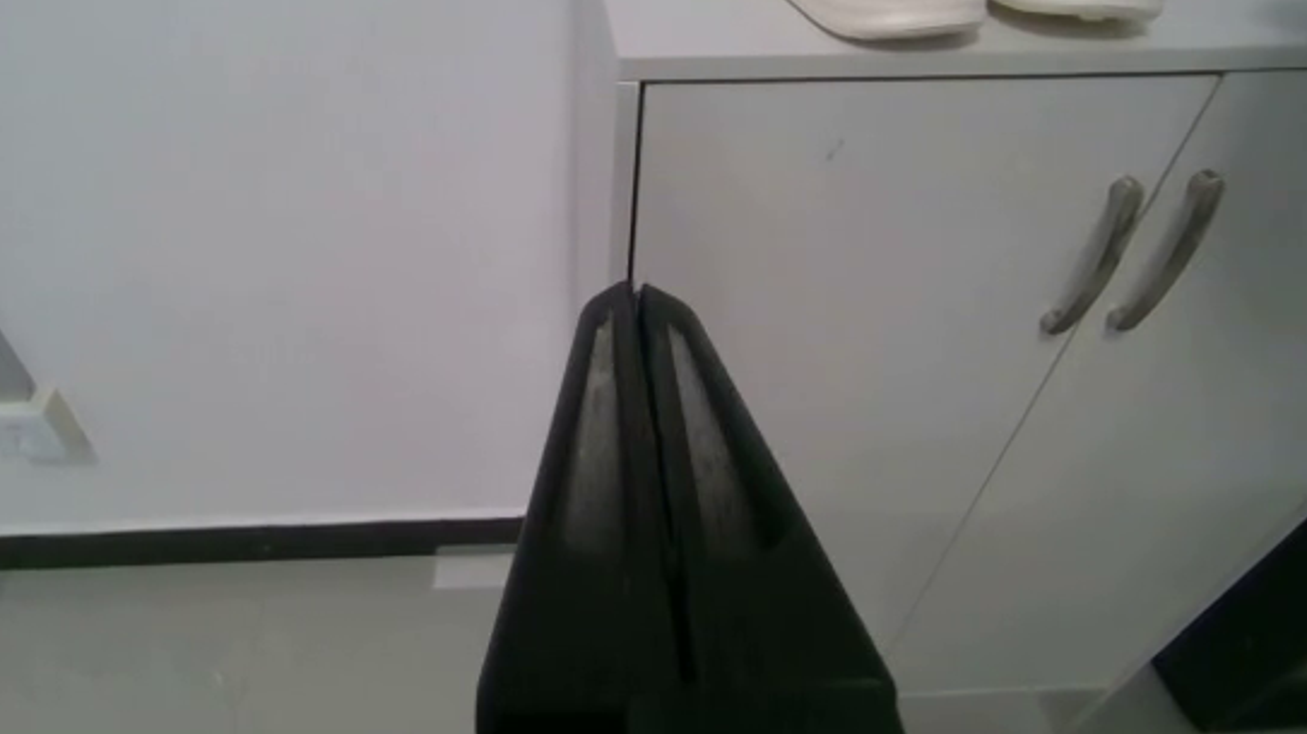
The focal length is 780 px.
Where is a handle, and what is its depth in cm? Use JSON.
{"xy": [1122, 203], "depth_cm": 32.8}
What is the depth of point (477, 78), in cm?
53.9
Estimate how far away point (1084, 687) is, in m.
0.68
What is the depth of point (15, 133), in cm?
54.3
